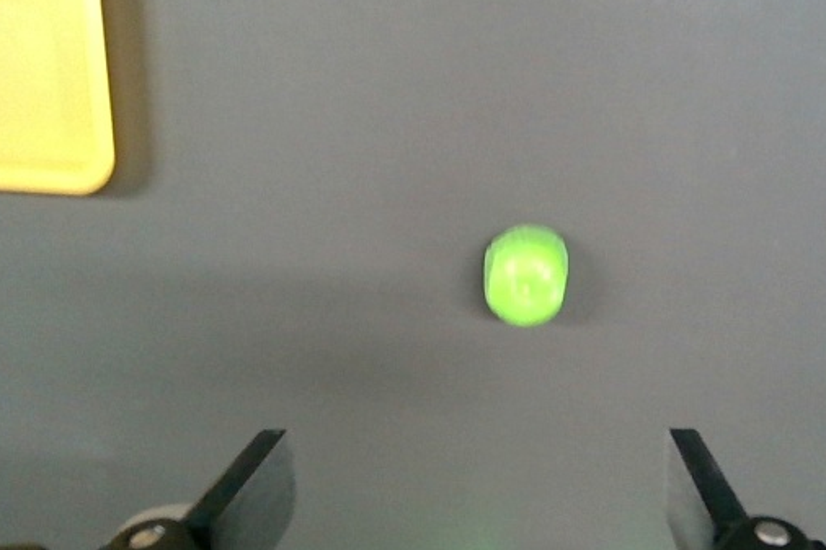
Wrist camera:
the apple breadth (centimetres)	6.7
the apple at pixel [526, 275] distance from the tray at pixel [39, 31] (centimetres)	44.0
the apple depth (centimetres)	48.4
